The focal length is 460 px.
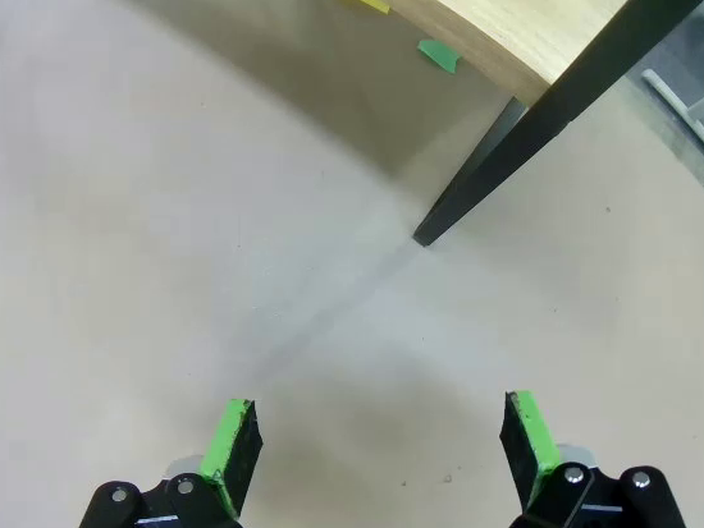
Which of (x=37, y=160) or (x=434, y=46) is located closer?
(x=37, y=160)

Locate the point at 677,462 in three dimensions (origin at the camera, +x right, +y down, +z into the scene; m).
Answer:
(0.248, 0.151, 0.267)

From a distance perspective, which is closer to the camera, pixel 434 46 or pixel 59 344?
pixel 59 344

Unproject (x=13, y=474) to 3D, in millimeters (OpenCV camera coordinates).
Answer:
(-217, 135, 217)

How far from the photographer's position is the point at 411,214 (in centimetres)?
27.3

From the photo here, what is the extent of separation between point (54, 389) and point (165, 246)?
0.114 meters

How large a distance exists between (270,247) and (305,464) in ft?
0.411

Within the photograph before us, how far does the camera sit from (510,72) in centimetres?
12.0

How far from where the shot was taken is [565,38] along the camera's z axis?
117 mm

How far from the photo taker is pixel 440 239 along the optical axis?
10.72 inches

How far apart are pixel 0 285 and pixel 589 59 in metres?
0.322

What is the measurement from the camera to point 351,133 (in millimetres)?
277

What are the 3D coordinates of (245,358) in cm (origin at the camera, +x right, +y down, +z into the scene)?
(-5.9, 5.3, 24.9)

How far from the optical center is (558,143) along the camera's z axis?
0.293 metres

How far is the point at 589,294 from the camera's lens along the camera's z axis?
27.8cm

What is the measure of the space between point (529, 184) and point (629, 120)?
0.121 metres

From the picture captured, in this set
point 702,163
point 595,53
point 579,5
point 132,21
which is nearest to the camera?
point 595,53

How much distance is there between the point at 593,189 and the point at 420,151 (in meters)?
0.128

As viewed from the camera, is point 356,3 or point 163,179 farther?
point 356,3

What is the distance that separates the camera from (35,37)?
26.6 cm

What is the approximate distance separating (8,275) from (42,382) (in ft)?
0.238

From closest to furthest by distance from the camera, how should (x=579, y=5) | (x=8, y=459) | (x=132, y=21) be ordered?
(x=579, y=5) → (x=8, y=459) → (x=132, y=21)

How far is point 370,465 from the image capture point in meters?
0.246
